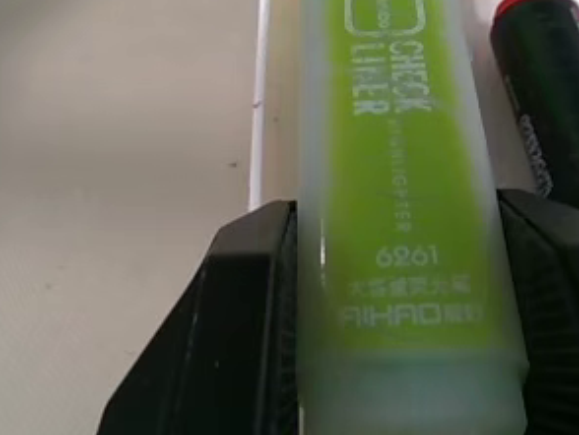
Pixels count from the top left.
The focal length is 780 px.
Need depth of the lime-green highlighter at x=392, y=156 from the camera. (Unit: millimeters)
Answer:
95 millimeters
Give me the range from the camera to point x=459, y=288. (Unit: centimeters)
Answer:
8 centimeters
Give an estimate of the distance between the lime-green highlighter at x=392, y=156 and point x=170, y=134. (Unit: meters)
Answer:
0.07 meters
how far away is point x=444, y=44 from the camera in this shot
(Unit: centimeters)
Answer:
11 centimeters
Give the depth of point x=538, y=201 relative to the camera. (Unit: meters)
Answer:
0.09 meters
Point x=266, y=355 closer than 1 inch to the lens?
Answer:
No
